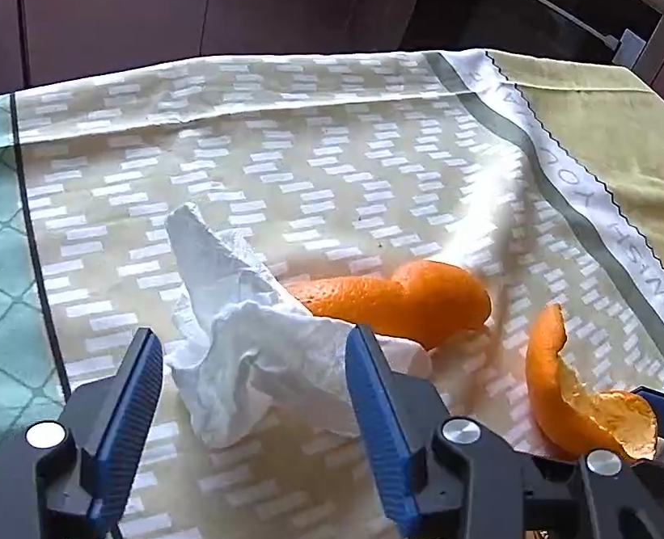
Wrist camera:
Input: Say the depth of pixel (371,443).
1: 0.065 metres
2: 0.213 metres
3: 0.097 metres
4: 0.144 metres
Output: 3
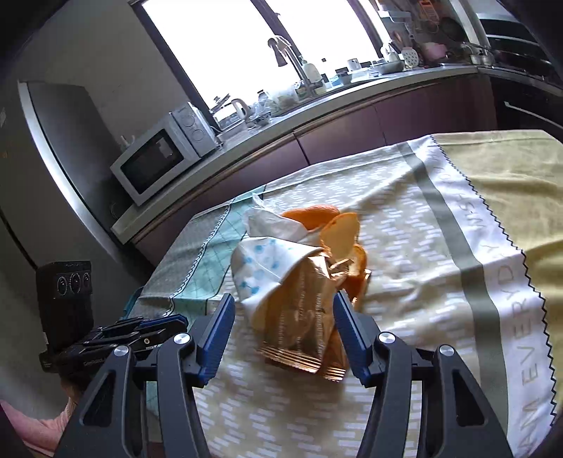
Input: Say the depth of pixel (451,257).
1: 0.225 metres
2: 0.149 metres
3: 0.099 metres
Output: 2
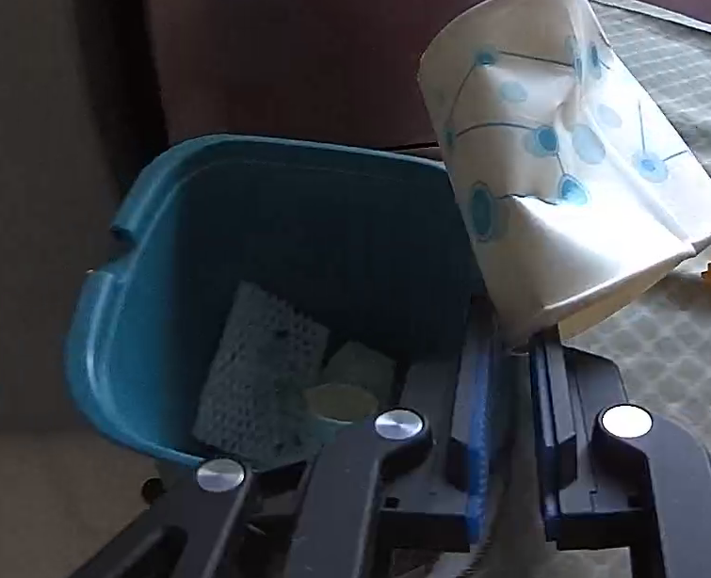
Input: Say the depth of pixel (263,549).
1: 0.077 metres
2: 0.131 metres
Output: 1
